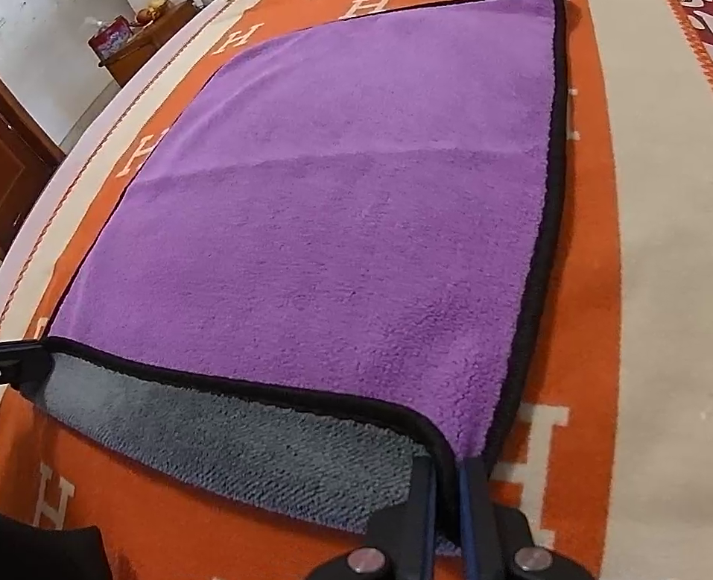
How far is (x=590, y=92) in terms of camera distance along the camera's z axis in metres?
0.204

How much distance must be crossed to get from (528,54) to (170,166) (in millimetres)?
240

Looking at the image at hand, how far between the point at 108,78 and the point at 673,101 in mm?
4073

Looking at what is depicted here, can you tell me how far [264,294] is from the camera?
0.194 meters

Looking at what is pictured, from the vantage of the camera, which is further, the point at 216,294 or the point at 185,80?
the point at 185,80

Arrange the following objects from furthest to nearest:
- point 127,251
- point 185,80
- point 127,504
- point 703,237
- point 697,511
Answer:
point 185,80 > point 127,251 > point 127,504 > point 703,237 > point 697,511

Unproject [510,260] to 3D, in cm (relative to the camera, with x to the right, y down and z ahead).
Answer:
(5.6, -1.2, 16.0)

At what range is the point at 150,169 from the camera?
0.306m

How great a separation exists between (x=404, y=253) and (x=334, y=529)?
106mm

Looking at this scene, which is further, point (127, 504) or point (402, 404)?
point (127, 504)

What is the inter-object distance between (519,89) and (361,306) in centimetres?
14.4

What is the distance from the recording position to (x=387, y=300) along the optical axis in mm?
170

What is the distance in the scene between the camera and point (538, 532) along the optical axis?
0.366ft

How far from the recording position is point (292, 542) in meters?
0.137

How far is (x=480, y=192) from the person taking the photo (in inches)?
7.18

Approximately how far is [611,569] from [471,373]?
0.077 m

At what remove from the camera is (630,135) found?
0.180 metres

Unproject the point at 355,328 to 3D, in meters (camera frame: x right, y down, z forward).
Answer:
(0.000, 0.014, 0.168)

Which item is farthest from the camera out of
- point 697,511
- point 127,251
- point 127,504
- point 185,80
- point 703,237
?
point 185,80

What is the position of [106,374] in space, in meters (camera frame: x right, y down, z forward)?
(-0.126, 0.036, 0.199)

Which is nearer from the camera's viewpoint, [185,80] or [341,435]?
[341,435]

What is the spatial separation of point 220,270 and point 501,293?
13.1 cm

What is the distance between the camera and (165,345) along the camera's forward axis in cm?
20.2
